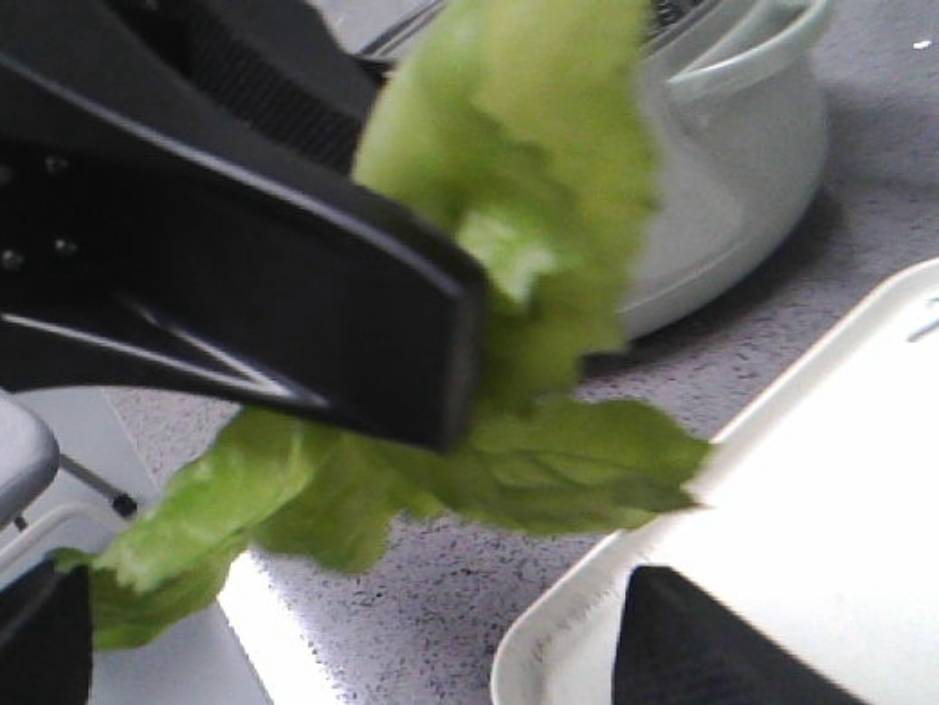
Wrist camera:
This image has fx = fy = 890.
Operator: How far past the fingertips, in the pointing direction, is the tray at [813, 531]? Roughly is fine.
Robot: roughly 17cm
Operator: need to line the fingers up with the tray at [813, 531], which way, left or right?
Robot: right
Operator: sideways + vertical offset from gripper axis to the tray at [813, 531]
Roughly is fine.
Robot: right by 15cm, then down by 8cm
